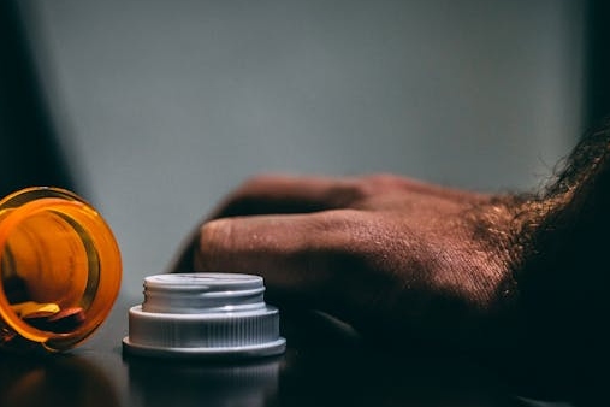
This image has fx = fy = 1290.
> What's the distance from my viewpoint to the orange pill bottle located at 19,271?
33.3 cm
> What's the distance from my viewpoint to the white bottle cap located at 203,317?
30.3 cm
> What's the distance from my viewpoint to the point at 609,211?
27.8 cm
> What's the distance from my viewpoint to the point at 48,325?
31.3 cm
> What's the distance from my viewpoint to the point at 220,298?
30.9 cm
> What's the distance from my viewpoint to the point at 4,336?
30.4 cm
